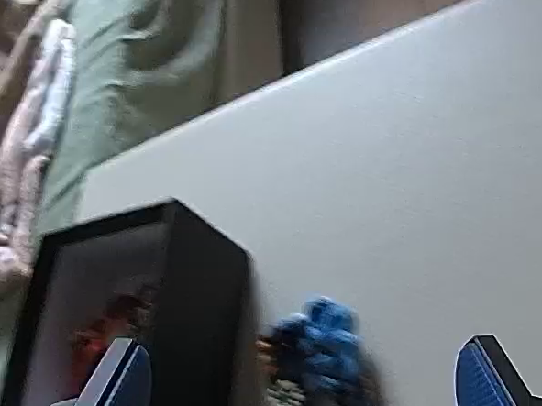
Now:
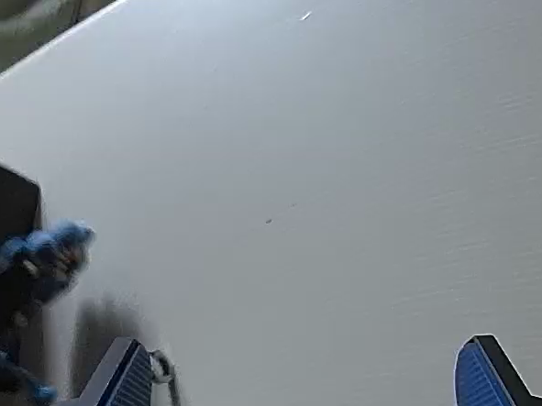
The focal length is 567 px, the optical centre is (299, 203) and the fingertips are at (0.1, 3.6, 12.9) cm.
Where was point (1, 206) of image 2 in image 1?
[217, 273]
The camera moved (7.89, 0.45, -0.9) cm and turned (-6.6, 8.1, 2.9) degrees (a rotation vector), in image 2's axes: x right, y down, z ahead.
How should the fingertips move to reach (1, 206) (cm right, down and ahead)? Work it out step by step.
Match in image 1: (217, 273)
Lens distortion: too large to triangulate
Depth ≈ 26.0 cm
Right of the camera ≈ -15.2 cm
Down from the camera ≈ 0.2 cm
Offset = (right, down, depth) − fingertips = (-15.2, 0.2, 26.0) − (0.1, 3.6, 12.9) = (-15.3, -3.4, 13.1) cm
Would closing now pinch that exact spot? no
